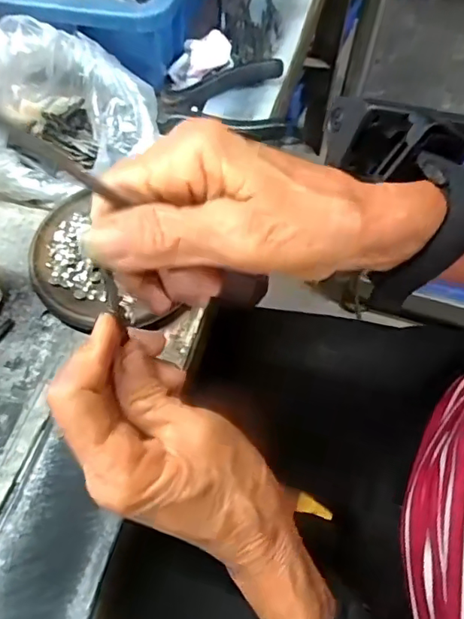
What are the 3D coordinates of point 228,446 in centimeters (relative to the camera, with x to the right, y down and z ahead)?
(-0.2, 5.3, 19.9)

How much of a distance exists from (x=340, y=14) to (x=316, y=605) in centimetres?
111.1

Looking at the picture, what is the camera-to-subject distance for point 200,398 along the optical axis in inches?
16.62

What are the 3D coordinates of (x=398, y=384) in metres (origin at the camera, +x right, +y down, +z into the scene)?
(0.131, 0.061, 0.426)

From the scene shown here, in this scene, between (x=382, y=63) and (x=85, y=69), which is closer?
(x=85, y=69)

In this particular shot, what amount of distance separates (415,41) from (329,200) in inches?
59.38

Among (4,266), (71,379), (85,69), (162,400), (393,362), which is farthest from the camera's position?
(393,362)

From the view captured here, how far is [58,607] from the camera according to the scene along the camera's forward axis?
0.229 m

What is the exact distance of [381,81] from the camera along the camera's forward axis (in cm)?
142.5

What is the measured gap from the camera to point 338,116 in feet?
0.871

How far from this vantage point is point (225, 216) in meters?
0.184

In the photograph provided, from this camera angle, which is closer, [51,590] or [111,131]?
[51,590]

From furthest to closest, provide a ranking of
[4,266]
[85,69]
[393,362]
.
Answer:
[393,362], [85,69], [4,266]

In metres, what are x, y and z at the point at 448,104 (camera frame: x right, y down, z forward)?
(0.549, -0.520, 1.446)

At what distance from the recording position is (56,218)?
35.0cm

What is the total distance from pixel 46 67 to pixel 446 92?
4.287 feet

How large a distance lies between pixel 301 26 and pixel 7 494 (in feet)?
1.430

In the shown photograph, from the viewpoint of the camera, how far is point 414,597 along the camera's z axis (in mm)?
290

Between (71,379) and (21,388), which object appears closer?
(71,379)

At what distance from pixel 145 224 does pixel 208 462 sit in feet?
0.298

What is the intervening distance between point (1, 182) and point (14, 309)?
98 mm

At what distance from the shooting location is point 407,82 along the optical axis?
1448mm

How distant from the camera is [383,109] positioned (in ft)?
0.814
